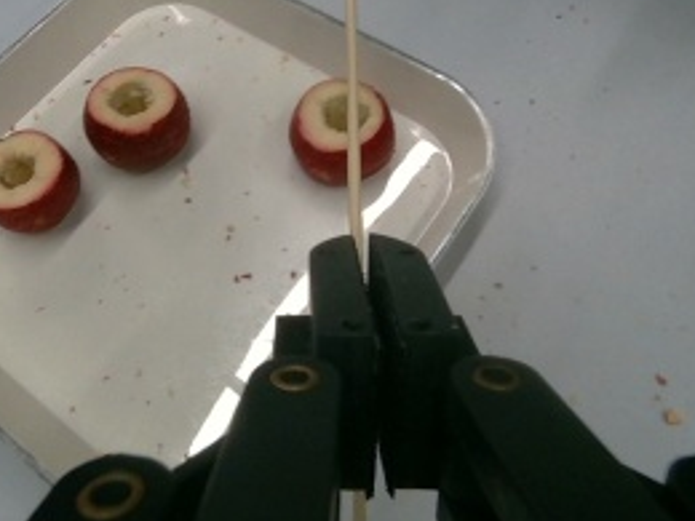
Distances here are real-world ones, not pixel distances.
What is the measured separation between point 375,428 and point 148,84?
0.133 metres

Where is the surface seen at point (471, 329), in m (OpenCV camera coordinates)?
(0.034, 0.019, 0.165)

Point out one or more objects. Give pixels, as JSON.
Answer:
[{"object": "thin wooden skewer", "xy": [351, 92]}]

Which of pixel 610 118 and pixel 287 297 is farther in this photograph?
pixel 610 118

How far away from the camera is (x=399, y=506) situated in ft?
0.482

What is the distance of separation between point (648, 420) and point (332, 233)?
0.318 ft

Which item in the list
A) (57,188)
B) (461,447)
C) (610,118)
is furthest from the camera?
(610,118)

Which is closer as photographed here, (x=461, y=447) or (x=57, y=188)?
(x=461, y=447)

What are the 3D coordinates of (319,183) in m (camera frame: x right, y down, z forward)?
(-0.009, -0.024, 0.178)

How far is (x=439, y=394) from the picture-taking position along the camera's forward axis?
0.076m

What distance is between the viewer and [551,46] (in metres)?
0.204

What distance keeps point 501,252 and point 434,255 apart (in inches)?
1.13

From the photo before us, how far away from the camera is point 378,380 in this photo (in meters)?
0.083

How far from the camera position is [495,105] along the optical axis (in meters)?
0.194

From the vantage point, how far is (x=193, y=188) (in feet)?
0.581

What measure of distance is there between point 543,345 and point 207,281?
0.096 metres

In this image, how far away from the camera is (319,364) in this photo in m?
0.073

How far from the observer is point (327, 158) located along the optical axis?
0.532ft
